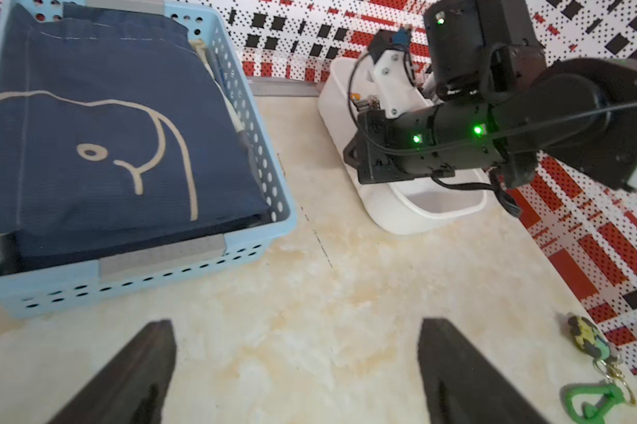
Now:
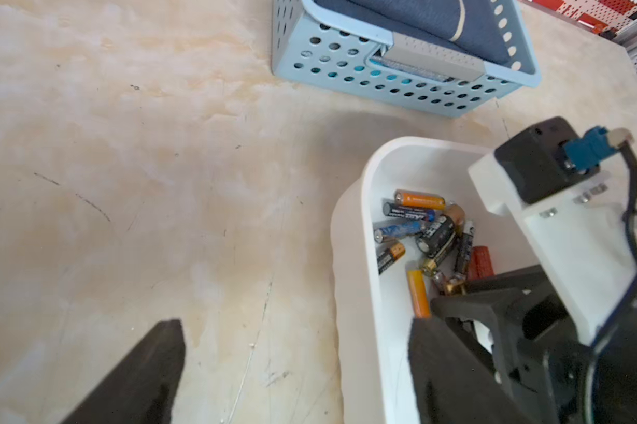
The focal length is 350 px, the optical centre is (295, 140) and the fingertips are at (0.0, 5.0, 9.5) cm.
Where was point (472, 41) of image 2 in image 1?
[218, 211]
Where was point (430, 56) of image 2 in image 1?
[155, 261]
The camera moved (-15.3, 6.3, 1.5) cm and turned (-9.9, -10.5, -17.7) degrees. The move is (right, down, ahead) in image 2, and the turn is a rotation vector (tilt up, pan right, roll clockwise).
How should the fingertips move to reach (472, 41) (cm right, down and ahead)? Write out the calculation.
Match in image 1: (218, 211)
Lens distortion: small
Without the rotation = (218, 211) rotated by (9.9, 10.5, 17.7) degrees = (275, 133)
Shift in x = 275 - 472 = -197 px
Pixels from centre = 275 - 295 = -20 px
Depth = (focal length * move right - pixels from centre * move ahead) / shift = (350 * (-15.3) - (-20) * 1.5) / (-197) = (-5355 - (-30)) / (-197) = -5325 / (-197) = 27.0 cm
Right of the camera: about 13.6 cm
Down from the camera: about -7.2 cm
Offset = (right, down, depth) - fingertips = (13.6, -7.2, 27.0) - (0.0, 5.0, 9.5) = (13.6, -12.2, 17.5) cm
Between the fingers? no
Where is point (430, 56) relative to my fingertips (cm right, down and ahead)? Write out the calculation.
Match in image 1: (155, 261)
Lens distortion: small
Without the rotation = (155, 261) rotated by (9.9, 10.5, 17.7) degrees = (209, 158)
Shift in x = 209 - 430 = -221 px
Pixels from centre = 209 - 295 = -86 px
Depth = (focal length * move right - pixels from centre * move ahead) / shift = (350 * (-15.3) - (-86) * 1.5) / (-221) = (-5355 - (-129)) / (-221) = -5226 / (-221) = 23.6 cm
Right of the camera: about 9.2 cm
Down from the camera: about -5.3 cm
Offset = (right, down, depth) - fingertips = (9.2, -5.3, 23.6) - (0.0, 5.0, 9.5) = (9.2, -10.3, 14.1) cm
Between the fingers? no
